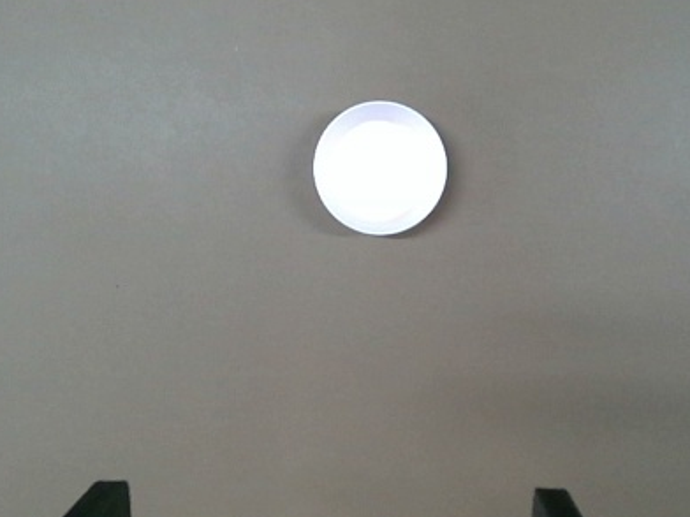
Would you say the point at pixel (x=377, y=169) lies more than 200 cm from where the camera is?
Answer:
no
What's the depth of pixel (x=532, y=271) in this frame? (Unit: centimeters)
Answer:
Estimated at 65.7 cm.
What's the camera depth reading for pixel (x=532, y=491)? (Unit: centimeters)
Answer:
67.4 cm.
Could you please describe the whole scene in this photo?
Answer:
A round white dish that looks like a shallow bowl rests on a plain, greyish-brown surface. The dark tips of what appear to be the gripper's fingers show at the bottom edge. The rest of the surface looks mostly empty.
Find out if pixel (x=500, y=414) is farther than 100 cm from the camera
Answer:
no
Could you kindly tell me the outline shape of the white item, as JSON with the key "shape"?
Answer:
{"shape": "round"}
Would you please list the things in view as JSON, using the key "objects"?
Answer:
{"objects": ["round white dish", "greyish-brown surface", "two dark gripper fingertips"]}
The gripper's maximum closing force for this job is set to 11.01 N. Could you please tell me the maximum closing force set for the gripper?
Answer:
The maximum closing force is set to 11.01 N.
